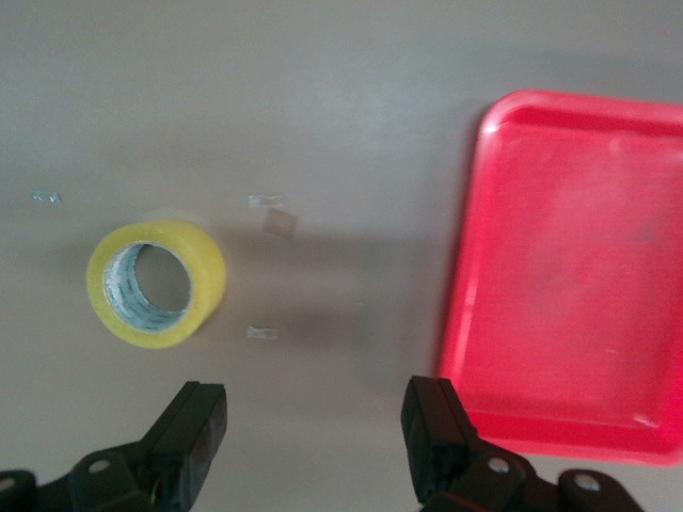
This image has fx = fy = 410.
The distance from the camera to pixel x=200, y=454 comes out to 0.130 m.
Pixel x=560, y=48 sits 0.354 m from the camera.
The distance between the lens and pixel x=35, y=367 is 0.421 m.
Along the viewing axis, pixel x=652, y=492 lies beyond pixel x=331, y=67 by 0.080 m.
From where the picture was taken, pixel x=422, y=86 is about 0.362 m away.
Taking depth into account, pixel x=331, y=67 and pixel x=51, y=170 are 0.275 m apart.
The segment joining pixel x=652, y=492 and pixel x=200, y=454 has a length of 0.522 m.
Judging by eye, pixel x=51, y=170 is 0.381 m from the camera.
